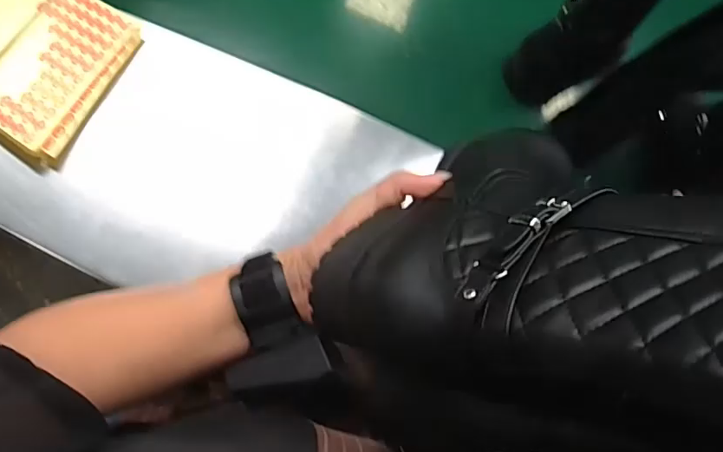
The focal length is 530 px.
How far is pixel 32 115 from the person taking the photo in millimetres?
376

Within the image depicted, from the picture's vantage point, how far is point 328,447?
262mm

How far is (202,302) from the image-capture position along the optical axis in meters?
0.33

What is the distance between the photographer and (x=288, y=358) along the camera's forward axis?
0.31 m

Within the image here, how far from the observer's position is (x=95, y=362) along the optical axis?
0.29 meters

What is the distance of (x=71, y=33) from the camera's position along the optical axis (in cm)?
40.5

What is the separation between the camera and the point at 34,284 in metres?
1.01
